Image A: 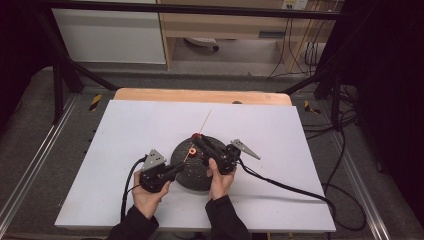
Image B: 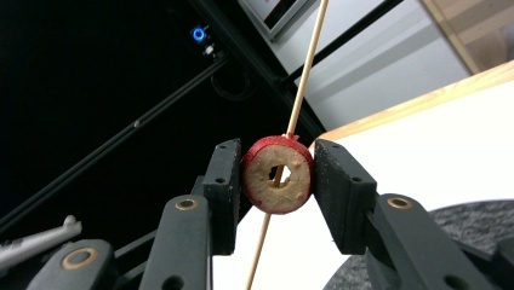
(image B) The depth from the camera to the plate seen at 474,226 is 166 millimetres.
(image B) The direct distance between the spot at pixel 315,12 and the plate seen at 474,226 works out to 1411 millimetres.
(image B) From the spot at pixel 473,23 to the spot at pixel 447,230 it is 1325 millimetres.
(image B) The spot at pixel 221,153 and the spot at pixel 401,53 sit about 1435 millimetres from each other.
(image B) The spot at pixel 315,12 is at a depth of 1357 millimetres.
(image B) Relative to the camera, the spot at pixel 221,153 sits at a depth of 96 millimetres.
